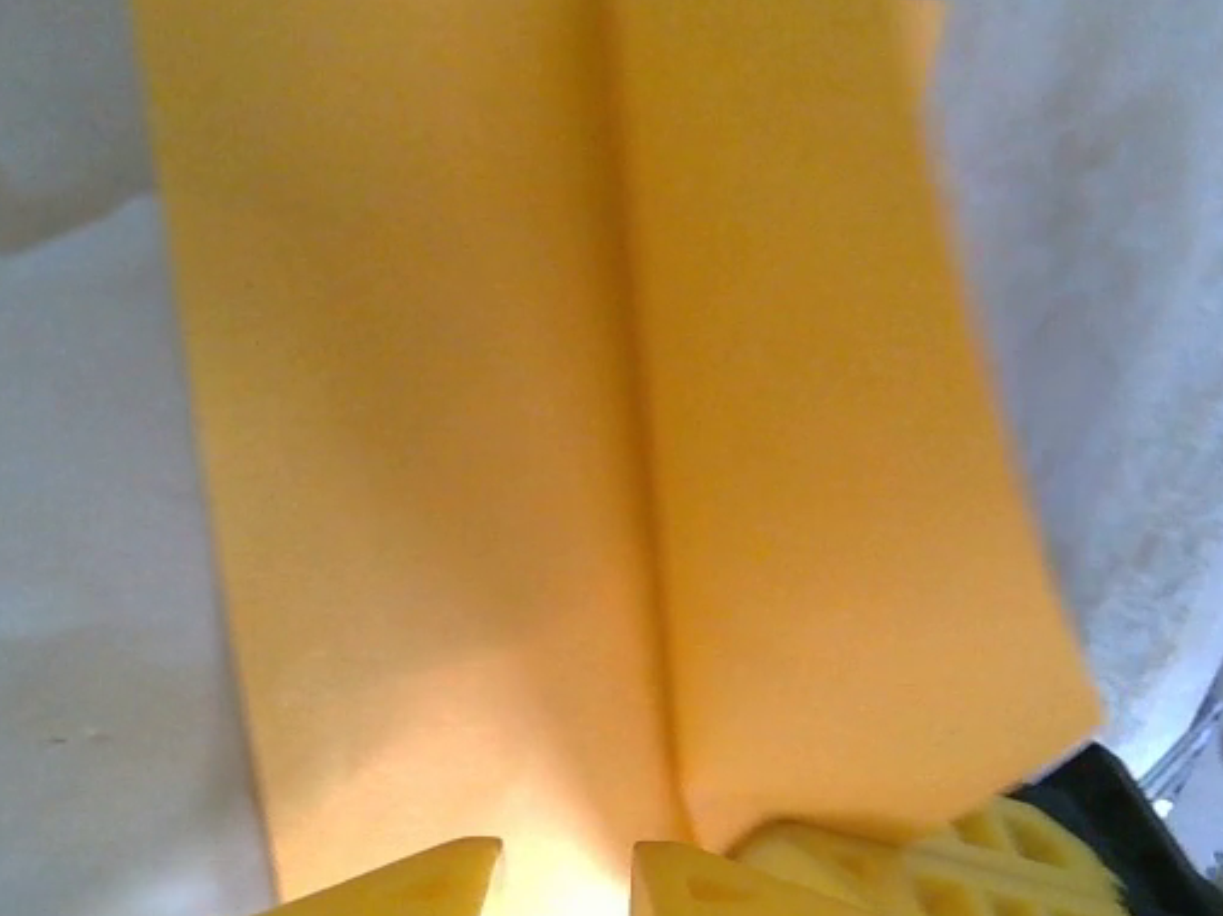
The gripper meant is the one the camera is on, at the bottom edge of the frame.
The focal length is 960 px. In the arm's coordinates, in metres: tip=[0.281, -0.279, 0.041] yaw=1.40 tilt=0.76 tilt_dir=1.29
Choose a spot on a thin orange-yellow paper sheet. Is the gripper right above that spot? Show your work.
Thin orange-yellow paper sheet: pixel (387, 151)
Spot straight below the gripper: (415, 752)
Offset right in the picture: about 0.002 m
Offset up in the picture: about 0.065 m
Picture right, in the arm's axes = (cos(yaw), sin(yaw)) = (cos(1.40), sin(1.40)) = (0.170, 0.985)
Picture up, in the arm's axes = (-sin(yaw), cos(yaw)) = (-0.985, 0.170)
Move = offset right * picture right + offset up * picture up = 0.002 * (0.170, 0.985) + 0.065 * (-0.985, 0.170) = (-0.064, 0.013) m
Goal = tip + move = (0.281, -0.279) + (-0.064, 0.013) = (0.217, -0.266) m
Length of the move = sqrt((-0.064)^2 + 0.013^2) = 0.065 m
Lined up (within 0.02 m)? 0.065 >= 0.02, so no
